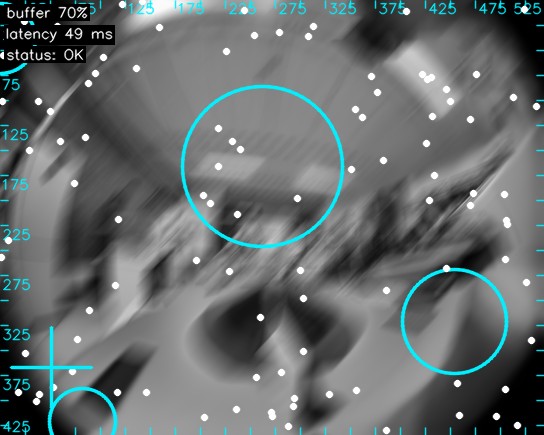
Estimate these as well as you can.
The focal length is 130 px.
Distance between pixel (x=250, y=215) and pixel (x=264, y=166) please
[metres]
1.79
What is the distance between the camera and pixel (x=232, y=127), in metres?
1.89
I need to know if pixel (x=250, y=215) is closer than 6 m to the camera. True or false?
True
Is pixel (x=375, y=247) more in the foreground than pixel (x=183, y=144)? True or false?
False
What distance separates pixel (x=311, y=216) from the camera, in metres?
4.58
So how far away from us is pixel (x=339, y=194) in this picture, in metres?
4.38
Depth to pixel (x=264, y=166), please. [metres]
3.06
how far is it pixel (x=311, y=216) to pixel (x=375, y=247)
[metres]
2.90
